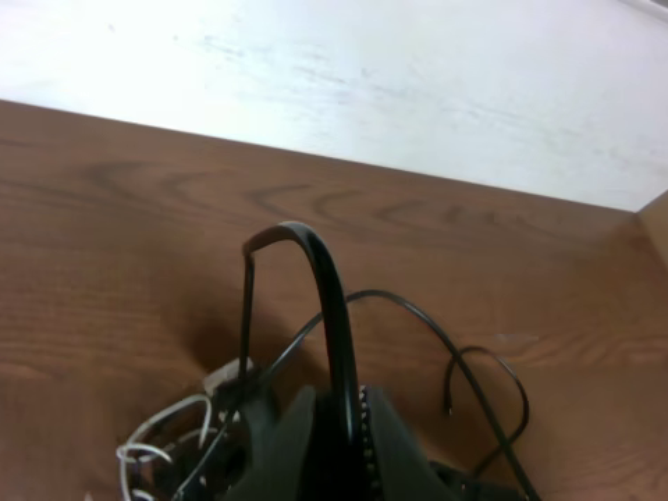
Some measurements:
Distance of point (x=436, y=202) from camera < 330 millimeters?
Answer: nope
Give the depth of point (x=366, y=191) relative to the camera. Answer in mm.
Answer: approximately 717 millimeters
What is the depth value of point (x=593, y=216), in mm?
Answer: approximately 939 millimeters
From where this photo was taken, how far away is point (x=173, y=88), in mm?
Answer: approximately 583 millimeters
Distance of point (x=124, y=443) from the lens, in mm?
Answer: approximately 413 millimeters
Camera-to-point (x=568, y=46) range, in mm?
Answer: approximately 618 millimeters
